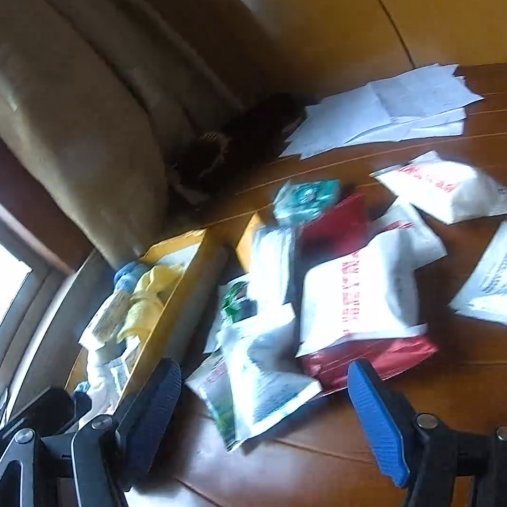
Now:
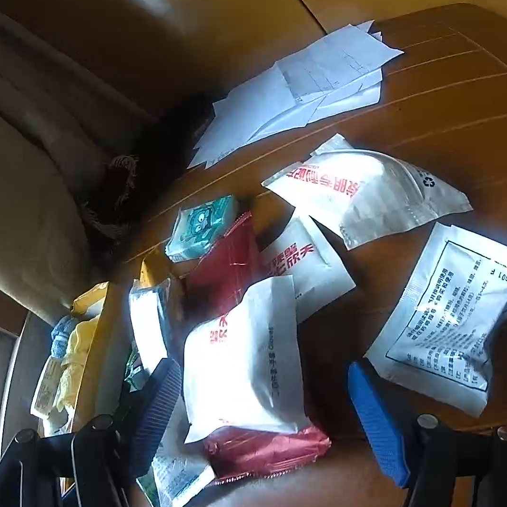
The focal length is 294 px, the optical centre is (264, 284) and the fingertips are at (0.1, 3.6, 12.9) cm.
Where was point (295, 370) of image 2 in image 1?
[412, 296]
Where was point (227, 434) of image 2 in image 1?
[344, 349]
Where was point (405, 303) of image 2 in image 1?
[480, 270]
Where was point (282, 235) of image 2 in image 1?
[386, 215]
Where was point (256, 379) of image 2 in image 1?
[388, 293]
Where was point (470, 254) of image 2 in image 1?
out of view
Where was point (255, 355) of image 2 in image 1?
[387, 277]
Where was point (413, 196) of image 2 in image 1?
[492, 198]
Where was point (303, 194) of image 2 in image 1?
[409, 186]
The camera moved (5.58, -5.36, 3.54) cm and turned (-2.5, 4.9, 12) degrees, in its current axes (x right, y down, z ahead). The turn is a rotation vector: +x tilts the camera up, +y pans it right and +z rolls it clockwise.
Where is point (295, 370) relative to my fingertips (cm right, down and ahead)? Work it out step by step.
Same point in image 1: (412, 296)
Lens distortion: large, but it has little effect on this depth
Corrected for the turn = (412, 296) rotated by (2.5, -4.9, -12) degrees = (380, 256)
Shift in y = 256 - 370 = -114 px
Pixels from centre = 256 - 284 = -28 px
Depth = (focal length × move down - pixels from centre × move ahead) / shift = (294 × (-5.36) - (-28) × 3.54) / (-114) = (-1575.84 - (-99.12)) / (-114) = -1476.72 / (-114) = 13.0 cm
Right of the camera = (x - centre x) × depth / focal length = (295 - 264) × 13.0 / 294 = 1.4 cm
Down from the camera = (y - centre y) × depth / focal length = (370 - 284) × 13.0 / 294 = 3.8 cm
Offset = (right, down, depth) - fingertips = (1.4, 3.8, 13.0) - (0.1, 3.6, 12.9) = (1.3, 0.2, 0.1) cm
Between the fingers? yes
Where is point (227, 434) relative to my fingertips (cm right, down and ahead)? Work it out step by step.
Same point in image 1: (344, 349)
Lens distortion: too large to triangulate
Depth by eye ≈ 13.4 cm
Right of the camera ≈ -1.9 cm
Down from the camera ≈ 7.6 cm
Offset = (right, down, depth) - fingertips = (-1.9, 7.6, 13.4) - (0.1, 3.6, 12.9) = (-2.0, 4.0, 0.5) cm
Between the fingers? no
